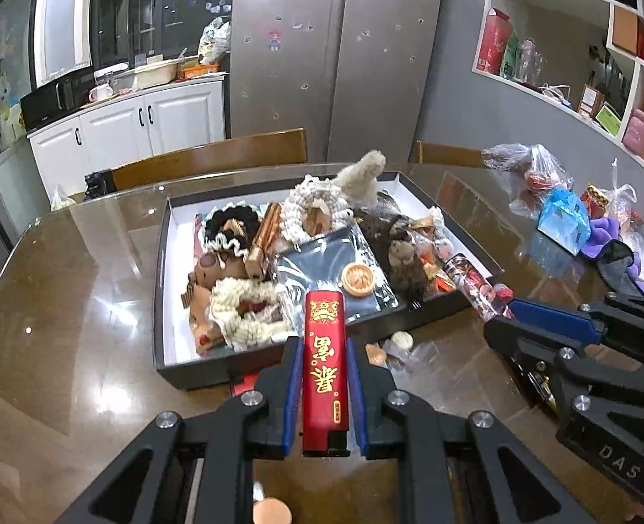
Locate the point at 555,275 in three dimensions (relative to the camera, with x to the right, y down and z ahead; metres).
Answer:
(0.355, 0.018, 0.318)

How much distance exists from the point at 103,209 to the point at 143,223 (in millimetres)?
117

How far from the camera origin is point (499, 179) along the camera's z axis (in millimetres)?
553

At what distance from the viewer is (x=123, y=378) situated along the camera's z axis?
0.579 feet

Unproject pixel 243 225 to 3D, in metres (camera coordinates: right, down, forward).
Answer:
(-0.067, -0.032, 0.233)

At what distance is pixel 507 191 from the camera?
1.655 ft

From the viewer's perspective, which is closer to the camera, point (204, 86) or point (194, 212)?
point (194, 212)

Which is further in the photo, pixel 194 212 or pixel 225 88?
pixel 225 88

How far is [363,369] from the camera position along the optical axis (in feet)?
0.316

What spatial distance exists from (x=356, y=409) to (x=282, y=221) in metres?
0.182

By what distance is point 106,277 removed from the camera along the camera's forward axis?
0.818ft

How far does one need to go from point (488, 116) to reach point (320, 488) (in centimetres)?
125.2

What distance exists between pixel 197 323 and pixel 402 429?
0.542 ft

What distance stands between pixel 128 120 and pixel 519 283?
1.763 meters

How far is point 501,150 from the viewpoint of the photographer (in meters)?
0.648

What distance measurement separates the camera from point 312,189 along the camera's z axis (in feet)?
0.786

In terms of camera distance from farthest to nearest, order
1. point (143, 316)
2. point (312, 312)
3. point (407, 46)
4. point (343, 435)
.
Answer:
1. point (407, 46)
2. point (143, 316)
3. point (312, 312)
4. point (343, 435)

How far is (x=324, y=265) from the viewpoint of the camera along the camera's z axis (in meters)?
0.207

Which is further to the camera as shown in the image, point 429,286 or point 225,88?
point 225,88

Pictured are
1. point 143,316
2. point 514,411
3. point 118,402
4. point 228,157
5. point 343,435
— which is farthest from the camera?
point 228,157

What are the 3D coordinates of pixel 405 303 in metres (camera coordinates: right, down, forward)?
(0.062, 0.031, 0.203)

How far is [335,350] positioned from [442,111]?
138.3 cm

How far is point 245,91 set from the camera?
958mm
